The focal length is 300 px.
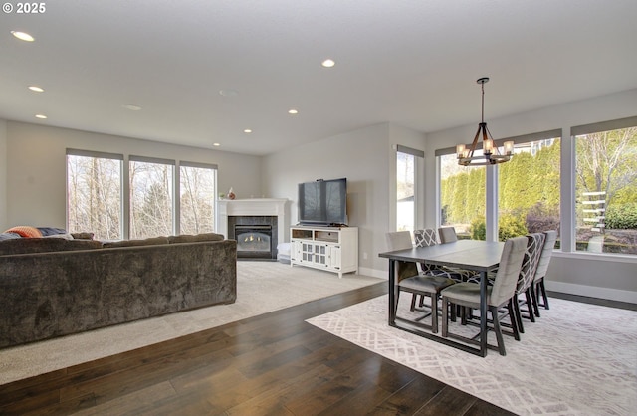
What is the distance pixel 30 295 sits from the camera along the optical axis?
2.71 metres

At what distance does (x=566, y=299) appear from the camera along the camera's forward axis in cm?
404

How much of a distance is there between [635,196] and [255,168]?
7.45 metres

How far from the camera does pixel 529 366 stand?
2.30 meters

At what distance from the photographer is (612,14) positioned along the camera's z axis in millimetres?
2350

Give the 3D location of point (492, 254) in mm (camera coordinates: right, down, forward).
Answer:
(1785, 476, 3098)

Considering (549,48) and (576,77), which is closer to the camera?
(549,48)

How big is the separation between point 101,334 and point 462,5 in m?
4.25

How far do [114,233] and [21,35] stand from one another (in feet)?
14.5

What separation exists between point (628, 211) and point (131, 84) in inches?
257

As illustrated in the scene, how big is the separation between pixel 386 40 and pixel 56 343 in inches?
160

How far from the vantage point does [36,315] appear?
2738mm

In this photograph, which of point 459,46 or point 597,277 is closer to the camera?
point 459,46

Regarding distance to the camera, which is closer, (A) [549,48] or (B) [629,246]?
(A) [549,48]

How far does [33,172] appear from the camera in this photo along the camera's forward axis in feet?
17.5

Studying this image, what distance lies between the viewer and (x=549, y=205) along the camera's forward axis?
181 inches

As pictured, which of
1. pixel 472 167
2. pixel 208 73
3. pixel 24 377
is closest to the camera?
pixel 24 377

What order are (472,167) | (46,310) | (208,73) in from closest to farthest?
(46,310), (208,73), (472,167)

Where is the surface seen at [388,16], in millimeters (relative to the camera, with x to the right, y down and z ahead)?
(551, -1505, 2367)

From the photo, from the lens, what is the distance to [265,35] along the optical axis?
262 centimetres

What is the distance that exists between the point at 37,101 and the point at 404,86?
4983 millimetres

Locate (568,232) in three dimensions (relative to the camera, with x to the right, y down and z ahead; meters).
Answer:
(3.65, 0.36, 4.39)

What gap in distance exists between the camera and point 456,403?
6.18 feet
